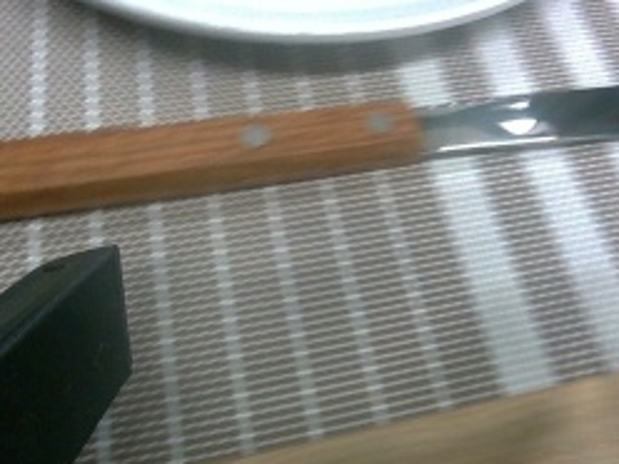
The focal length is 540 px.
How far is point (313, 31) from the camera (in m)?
0.119
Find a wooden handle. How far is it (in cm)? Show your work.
Location: (175, 160)
Edges: (180, 123), (188, 195)
Size in the image = √((188 - 180)² + (195 - 123)²) = 72 px
Physical size ≈ 1.5 cm
Distance from the camera = focal length × physical size / size in the image = 540 × 1.5 / 72 = 11.2 cm
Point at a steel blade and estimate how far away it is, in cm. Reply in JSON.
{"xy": [597, 111], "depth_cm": 13.3}
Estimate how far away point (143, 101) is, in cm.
13.2
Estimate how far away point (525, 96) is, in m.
0.133
